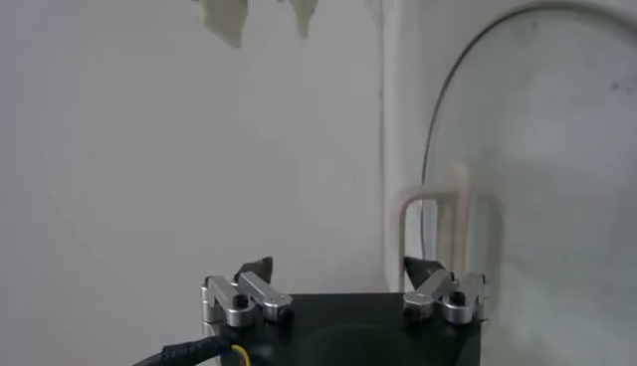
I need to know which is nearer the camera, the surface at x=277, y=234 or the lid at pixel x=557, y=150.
The lid at pixel x=557, y=150 is nearer.

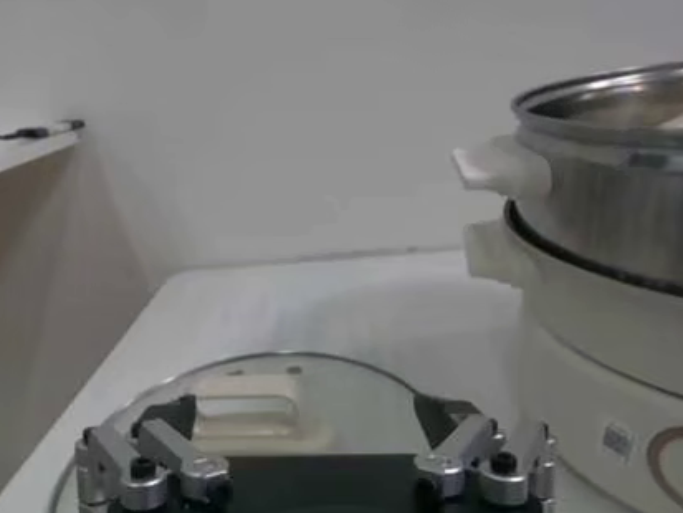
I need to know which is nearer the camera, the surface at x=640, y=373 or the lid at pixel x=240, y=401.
The surface at x=640, y=373 is nearer.

